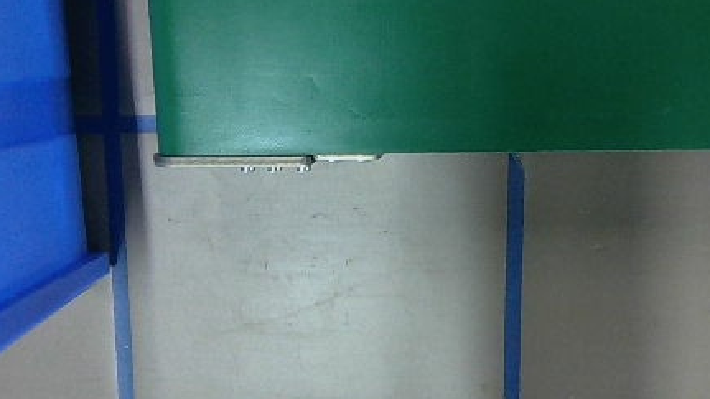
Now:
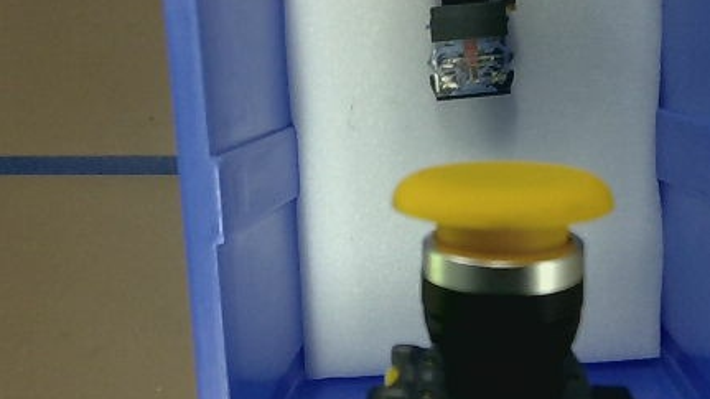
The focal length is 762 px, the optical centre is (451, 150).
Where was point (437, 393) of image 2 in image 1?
moved
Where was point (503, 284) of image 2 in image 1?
out of view
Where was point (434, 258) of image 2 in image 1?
out of view
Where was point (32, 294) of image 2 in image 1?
out of view
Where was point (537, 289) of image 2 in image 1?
out of view
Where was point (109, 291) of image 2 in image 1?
out of view
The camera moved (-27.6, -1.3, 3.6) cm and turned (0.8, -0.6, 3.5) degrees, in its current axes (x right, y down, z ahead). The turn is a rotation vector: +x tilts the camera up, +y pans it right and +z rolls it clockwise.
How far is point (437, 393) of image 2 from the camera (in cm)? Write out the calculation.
Same point in image 1: it moved, so can't triangulate
Estimated depth ≈ 14.4 cm
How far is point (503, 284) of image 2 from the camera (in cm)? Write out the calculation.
Same point in image 1: out of view, so can't triangulate
Estimated depth ≈ 14.3 cm
